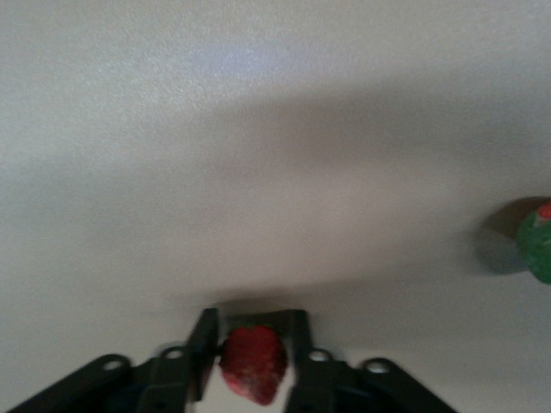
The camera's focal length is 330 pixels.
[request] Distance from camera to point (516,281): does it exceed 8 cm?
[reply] Yep.
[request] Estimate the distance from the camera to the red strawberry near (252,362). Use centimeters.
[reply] 13.5 cm.
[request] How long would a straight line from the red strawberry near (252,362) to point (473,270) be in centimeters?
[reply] 9.9 cm.
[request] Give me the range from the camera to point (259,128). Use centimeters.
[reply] 12.9 cm.
